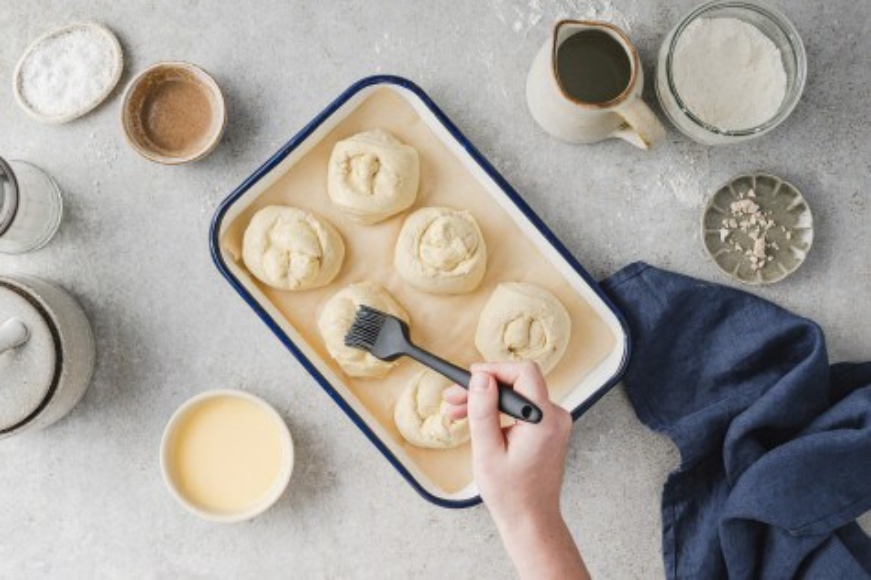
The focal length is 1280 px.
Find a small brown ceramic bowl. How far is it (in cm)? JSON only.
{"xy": [173, 112], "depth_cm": 109.8}
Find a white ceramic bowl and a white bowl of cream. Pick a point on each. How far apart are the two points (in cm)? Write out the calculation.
White ceramic bowl: at (266, 498), depth ≈ 108.6 cm
White bowl of cream: at (226, 456), depth ≈ 109.2 cm
Offset across the image ≈ 4.9 cm
Depth offset = 109.2 - 108.6 = 0.6 cm
Straight-line distance = √(offset across the image² + depth offset²) = √(4.9² + 0.6²) = 4.9 cm
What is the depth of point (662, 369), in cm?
109.5
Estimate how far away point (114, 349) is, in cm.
112.2
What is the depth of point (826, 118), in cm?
110.8
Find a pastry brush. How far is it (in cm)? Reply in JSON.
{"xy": [400, 344], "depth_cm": 102.8}
